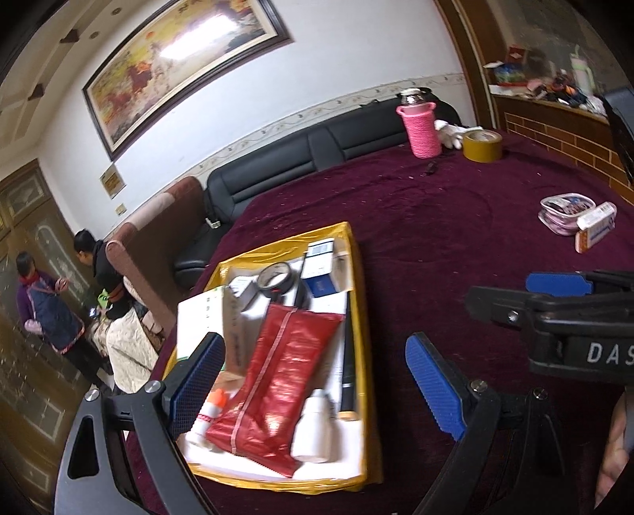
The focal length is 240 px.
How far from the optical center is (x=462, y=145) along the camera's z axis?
519 millimetres

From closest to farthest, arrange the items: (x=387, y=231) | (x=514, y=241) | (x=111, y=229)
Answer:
(x=514, y=241) → (x=387, y=231) → (x=111, y=229)

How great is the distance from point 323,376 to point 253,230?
1.422 ft

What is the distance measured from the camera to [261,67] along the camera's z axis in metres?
1.273

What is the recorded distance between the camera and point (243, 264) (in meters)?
0.392

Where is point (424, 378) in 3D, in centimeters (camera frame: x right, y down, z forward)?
(4.5, 4.6, 8.6)

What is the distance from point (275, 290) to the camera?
0.326 meters

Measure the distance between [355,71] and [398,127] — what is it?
1.783 ft

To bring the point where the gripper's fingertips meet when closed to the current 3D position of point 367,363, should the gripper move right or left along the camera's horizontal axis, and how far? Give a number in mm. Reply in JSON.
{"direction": "right", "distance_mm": 42}

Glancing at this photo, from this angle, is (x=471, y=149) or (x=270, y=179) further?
(x=270, y=179)

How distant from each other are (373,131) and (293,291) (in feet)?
4.634

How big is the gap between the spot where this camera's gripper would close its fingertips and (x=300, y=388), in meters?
0.088

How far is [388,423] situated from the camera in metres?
0.157

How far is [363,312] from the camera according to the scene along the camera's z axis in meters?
0.230

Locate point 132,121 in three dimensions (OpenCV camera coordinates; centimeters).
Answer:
(-159.3, -126.3, 137.7)

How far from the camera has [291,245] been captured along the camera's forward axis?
371mm

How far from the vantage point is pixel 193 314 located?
0.842ft

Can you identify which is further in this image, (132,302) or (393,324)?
(132,302)

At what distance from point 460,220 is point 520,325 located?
0.919ft

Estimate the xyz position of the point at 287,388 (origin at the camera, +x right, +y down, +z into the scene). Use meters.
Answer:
(-0.024, 0.103, 0.187)

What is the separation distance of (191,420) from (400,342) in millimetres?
193

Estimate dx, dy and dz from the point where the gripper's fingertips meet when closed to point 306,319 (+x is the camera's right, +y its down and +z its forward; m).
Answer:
(-0.010, 0.020, 0.117)

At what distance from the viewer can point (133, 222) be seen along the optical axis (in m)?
1.083

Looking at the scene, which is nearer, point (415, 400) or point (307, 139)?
point (415, 400)

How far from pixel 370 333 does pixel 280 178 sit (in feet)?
4.800

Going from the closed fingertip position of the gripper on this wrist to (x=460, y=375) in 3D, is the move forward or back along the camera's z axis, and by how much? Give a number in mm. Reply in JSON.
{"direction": "back", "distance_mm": 58}

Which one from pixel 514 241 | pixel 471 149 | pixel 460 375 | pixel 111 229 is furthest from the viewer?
pixel 111 229
